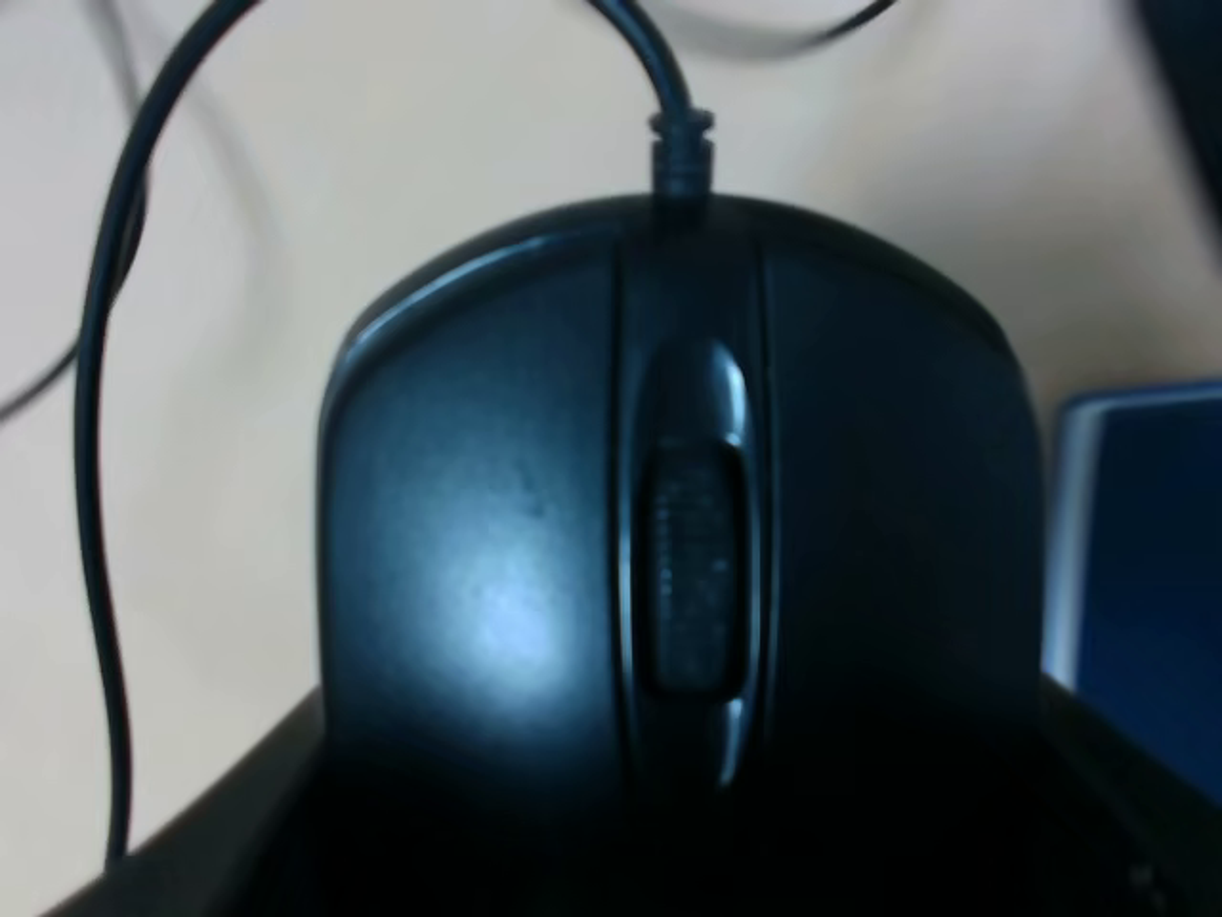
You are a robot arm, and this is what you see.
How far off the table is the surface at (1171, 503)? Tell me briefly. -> Relative to the table, the height of the surface at (1171, 503) is 1.5cm.
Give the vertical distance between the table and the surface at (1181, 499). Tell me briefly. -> Relative to the table, the height of the surface at (1181, 499) is 1.5cm.
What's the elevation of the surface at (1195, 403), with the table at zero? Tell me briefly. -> Relative to the table, the height of the surface at (1195, 403) is 1.6cm.
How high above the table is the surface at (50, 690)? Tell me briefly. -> Measured up from the table, the surface at (50, 690) is at 0.0cm.
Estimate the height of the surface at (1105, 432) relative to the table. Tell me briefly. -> Relative to the table, the height of the surface at (1105, 432) is 1.6cm.
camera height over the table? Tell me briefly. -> The camera is 26.9cm above the table.
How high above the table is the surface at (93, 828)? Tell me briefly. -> The surface at (93, 828) is 0.0cm above the table.
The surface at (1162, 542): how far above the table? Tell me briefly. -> The surface at (1162, 542) is 1.5cm above the table.
